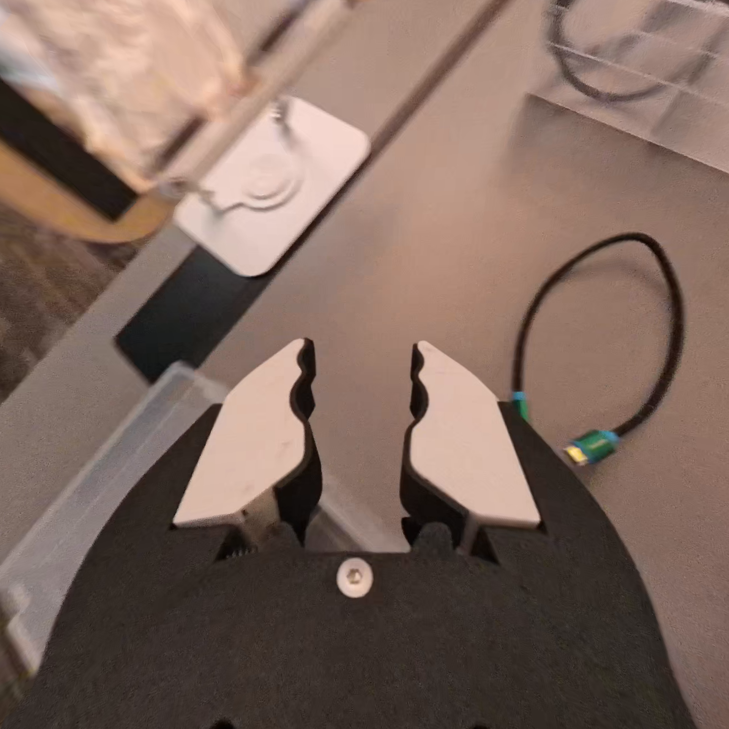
> Where along the depth axis is the spot at (359, 50), counting from the camera, in cm? Round it. Number only.
40
> Where along the depth axis is the spot at (596, 161), counting from the camera, in cm? Round it. Number only.
31
> Where along the depth axis is the spot at (332, 277), counting from the camera, in cm? Round it. Number only.
34
> Where along the depth axis is the spot at (233, 418), counting from the camera, in cm? Round it. Number only.
9
> Where along the depth axis is the spot at (398, 52), counting from the camera, in cm? Round it. Number only.
38
> Where along the depth axis is the spot at (523, 213), counting from the camera, in cm? Round it. Number only.
31
> Compute the depth of the spot at (128, 461) in camera coordinates. (in cm) Round it. Number only.
25
